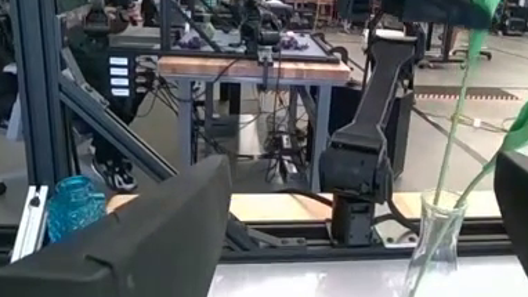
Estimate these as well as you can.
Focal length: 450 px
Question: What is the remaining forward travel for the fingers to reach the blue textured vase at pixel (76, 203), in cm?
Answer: About 28.6 centimetres.

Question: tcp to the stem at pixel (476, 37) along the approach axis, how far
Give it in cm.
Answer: Something like 30.1 centimetres.

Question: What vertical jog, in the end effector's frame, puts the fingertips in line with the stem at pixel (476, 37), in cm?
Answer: The gripper should go 3.2 centimetres down.

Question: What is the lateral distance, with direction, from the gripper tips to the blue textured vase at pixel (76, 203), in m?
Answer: Approximately 0.249 metres left.

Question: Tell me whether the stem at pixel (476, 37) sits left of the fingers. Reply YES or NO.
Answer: NO

